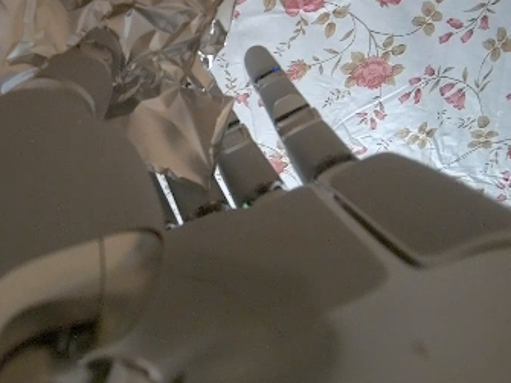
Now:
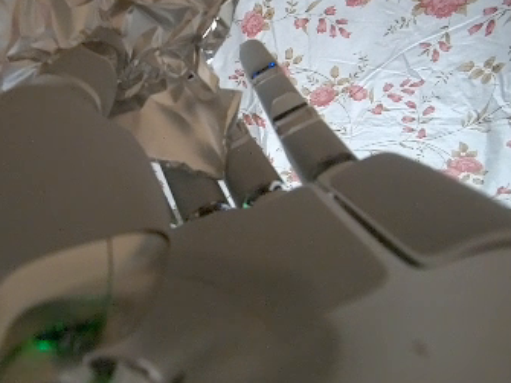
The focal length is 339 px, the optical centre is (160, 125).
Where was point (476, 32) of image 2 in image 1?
[406, 101]
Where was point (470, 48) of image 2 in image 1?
[403, 115]
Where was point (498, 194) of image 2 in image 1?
hidden
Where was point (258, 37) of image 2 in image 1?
hidden
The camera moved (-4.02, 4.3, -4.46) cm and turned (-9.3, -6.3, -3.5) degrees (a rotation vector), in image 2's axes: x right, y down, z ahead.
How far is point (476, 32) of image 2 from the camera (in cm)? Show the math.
In image 1: (406, 101)
Lens distortion: small, but non-square pixels can throw off triangulation
Depth by eye ≈ 58.4 cm
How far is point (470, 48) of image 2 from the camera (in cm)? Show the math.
In image 1: (403, 115)
Lens distortion: small, but non-square pixels can throw off triangulation
Depth by eye ≈ 60.0 cm
